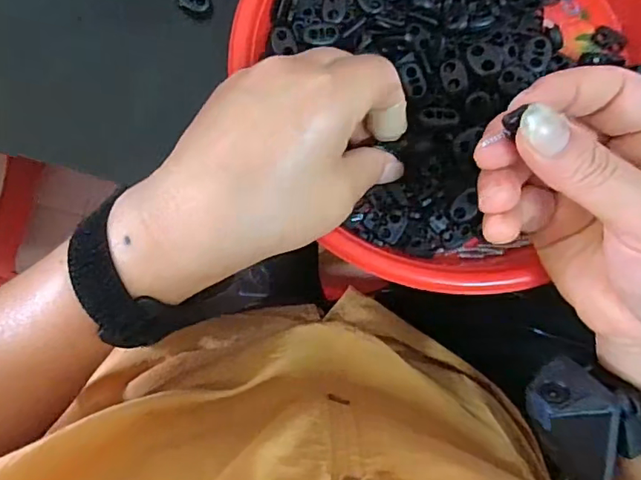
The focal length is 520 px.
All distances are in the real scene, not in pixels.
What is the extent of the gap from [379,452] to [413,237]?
0.360ft

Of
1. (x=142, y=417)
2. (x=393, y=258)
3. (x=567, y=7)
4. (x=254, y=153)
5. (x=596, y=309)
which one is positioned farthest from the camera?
(x=567, y=7)

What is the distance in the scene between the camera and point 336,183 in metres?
0.23

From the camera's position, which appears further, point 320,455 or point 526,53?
point 526,53

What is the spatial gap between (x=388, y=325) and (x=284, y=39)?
21.7cm

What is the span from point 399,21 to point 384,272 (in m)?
0.14

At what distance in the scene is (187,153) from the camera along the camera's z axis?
21.8cm

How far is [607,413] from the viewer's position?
0.25 meters

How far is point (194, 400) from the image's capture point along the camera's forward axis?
25.0 cm

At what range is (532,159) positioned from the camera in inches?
8.49

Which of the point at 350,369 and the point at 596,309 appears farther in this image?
the point at 350,369

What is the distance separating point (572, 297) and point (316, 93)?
0.505 feet

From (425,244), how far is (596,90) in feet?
0.36

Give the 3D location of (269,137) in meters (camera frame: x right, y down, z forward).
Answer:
(-0.021, -0.042, 0.207)

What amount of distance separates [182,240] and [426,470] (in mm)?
146

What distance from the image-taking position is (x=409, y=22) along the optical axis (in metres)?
0.30

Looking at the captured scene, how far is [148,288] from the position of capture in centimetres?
21.0

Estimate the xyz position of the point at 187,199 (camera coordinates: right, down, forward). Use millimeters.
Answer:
(-55, -17, 208)

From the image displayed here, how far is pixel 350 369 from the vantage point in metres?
0.33

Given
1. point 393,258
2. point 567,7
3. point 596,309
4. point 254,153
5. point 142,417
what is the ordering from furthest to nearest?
1. point 567,7
2. point 393,258
3. point 596,309
4. point 142,417
5. point 254,153

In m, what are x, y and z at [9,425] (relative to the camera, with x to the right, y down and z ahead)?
(-0.158, 0.094, 0.248)

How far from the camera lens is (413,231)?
0.959 ft

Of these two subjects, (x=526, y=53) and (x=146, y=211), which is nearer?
(x=146, y=211)
